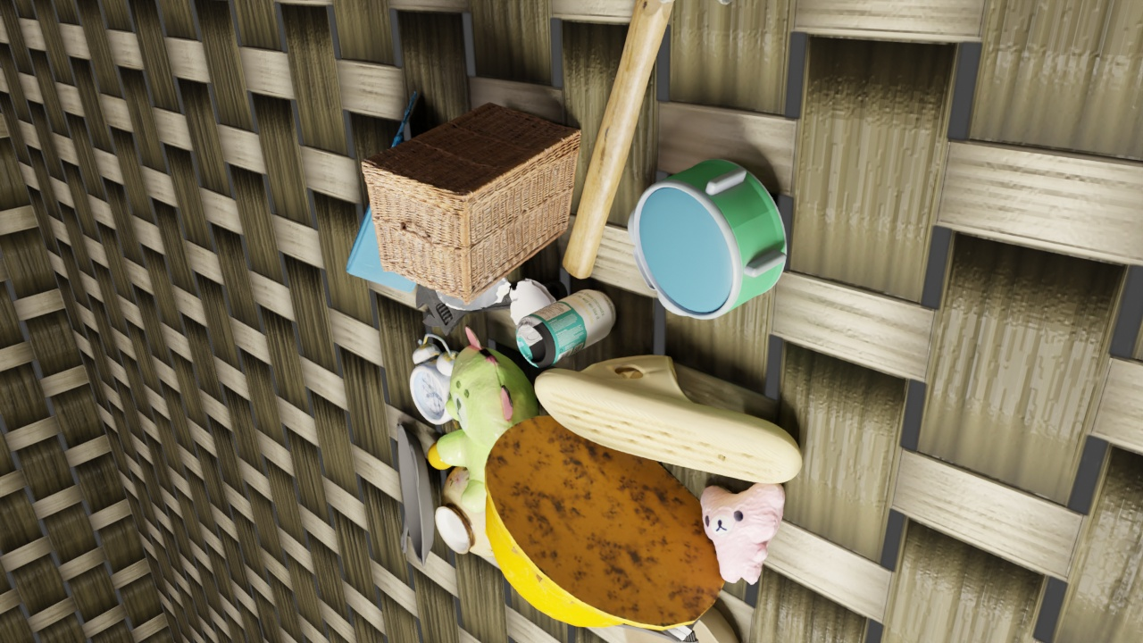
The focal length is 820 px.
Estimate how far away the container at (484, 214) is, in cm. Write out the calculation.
Edge pixels: (364, 180), (574, 180)
Physical size ≈ 19.7 cm
Size in the image = 574 - 364 = 210 px
Distance from the camera = focal length * physical size / size in the image = 820 * 19.7 / 210 = 76.9 cm
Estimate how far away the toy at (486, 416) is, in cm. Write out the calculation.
Edge pixels: (511, 360), (461, 506)
Physical size ≈ 18.4 cm
Size in the image = sqrt((511 - 461)^2 + (506 - 360)^2) = 154 px
Distance from the camera = focal length * physical size / size in the image = 820 * 18.4 / 154 = 98.0 cm
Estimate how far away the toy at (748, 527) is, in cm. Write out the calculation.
Edge pixels: (754, 484), (753, 584)
Physical size ≈ 9.5 cm
Size in the image = sqrt((754 - 753)^2 + (584 - 484)^2) = 100 px
Distance from the camera = focal length * physical size / size in the image = 820 * 9.5 / 100 = 77.9 cm
